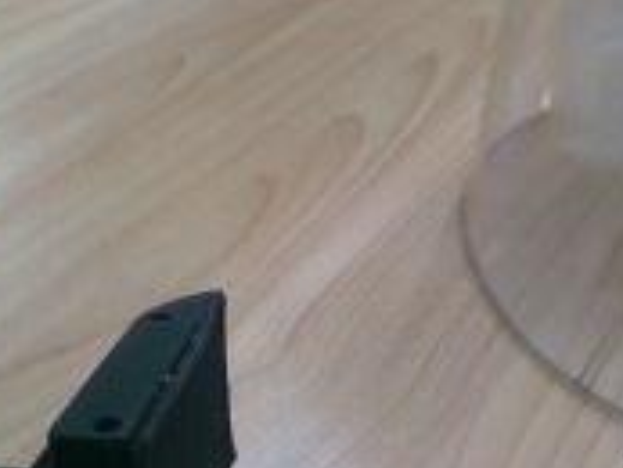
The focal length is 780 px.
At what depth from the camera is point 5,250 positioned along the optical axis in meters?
0.22

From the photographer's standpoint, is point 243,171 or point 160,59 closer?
point 243,171

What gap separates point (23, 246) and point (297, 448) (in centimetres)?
9.6

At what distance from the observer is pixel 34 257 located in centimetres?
21.8

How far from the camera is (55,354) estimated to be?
19.8 centimetres

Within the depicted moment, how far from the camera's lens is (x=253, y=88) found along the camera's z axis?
27.5 centimetres

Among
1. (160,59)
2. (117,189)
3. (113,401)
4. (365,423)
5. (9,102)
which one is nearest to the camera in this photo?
(113,401)

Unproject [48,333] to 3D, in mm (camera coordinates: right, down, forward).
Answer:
(-66, 26, 202)

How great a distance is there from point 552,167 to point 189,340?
0.642ft

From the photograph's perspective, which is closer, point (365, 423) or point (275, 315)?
point (365, 423)

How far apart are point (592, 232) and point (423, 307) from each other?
6.5 cm

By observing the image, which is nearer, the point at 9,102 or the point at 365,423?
the point at 365,423

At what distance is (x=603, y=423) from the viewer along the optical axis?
0.19m

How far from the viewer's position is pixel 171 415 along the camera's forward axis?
77 mm

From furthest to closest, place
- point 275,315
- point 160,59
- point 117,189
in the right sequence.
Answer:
point 160,59 > point 117,189 > point 275,315

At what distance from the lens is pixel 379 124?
26.7 cm

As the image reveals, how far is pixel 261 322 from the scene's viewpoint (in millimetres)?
208

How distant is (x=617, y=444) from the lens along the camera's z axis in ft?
0.62

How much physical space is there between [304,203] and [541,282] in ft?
0.24

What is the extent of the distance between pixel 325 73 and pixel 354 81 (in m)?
0.01

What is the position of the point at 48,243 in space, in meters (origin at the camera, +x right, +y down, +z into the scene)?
(-0.072, 0.003, 0.222)

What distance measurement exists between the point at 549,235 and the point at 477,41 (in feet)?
0.34

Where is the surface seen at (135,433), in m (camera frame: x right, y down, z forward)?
(-0.016, 0.018, 0.071)
